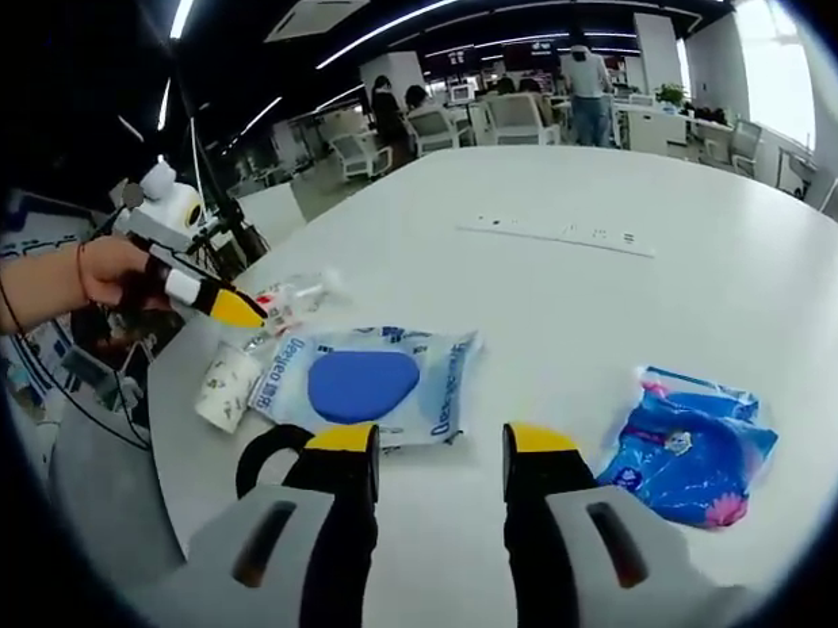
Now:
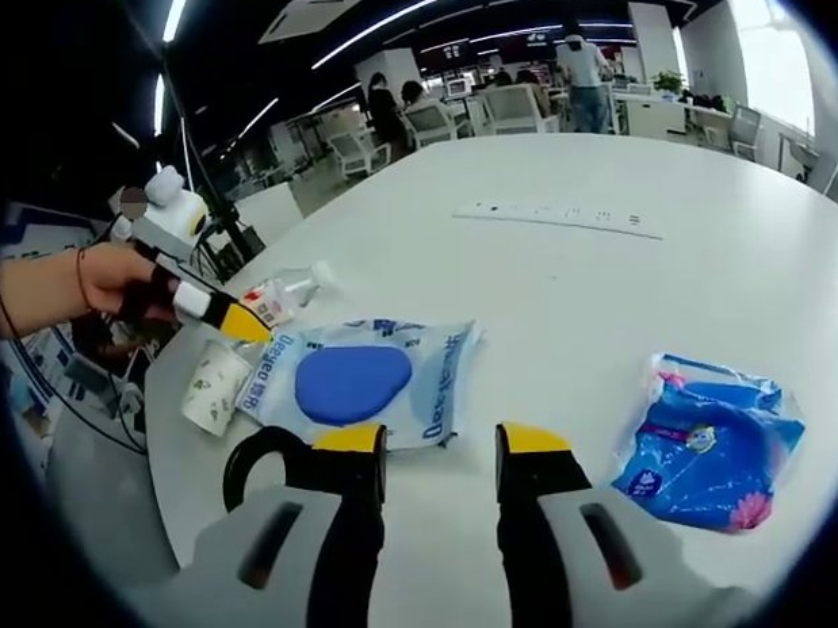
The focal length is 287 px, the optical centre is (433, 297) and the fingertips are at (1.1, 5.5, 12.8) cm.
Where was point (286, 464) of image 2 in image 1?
[296, 461]
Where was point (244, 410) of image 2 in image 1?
[256, 409]
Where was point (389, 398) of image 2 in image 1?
[398, 399]
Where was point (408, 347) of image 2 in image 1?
[415, 353]
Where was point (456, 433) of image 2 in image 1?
[462, 431]
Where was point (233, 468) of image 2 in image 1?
[244, 464]
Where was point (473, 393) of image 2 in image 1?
[476, 396]
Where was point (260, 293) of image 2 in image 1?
[271, 297]
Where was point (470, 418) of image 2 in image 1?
[473, 419]
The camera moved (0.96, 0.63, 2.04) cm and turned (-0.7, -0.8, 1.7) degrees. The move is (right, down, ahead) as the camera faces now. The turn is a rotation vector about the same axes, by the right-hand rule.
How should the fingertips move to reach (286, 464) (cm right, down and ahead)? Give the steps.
Same point in image 1: (296, 461)
Lens distortion: too large to triangulate
Depth by eye ≈ 16.6 cm
Right of the camera ≈ -11.0 cm
Down from the camera ≈ 12.6 cm
Offset = (right, down, depth) − fingertips = (-11.0, 12.6, 16.6) − (1.1, 5.5, 12.8) = (-12.1, 7.1, 3.8) cm
Would closing now pinch that exact spot? no
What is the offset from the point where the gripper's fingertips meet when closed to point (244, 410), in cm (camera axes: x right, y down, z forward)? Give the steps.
Same point in image 1: (256, 409)
Lens distortion: too large to triangulate
Depth by eye ≈ 20.2 cm
Right of the camera ≈ -17.1 cm
Down from the camera ≈ 10.3 cm
Offset = (right, down, depth) − fingertips = (-17.1, 10.3, 20.2) − (1.1, 5.5, 12.8) = (-18.2, 4.8, 7.4) cm
Would closing now pinch that exact spot? no
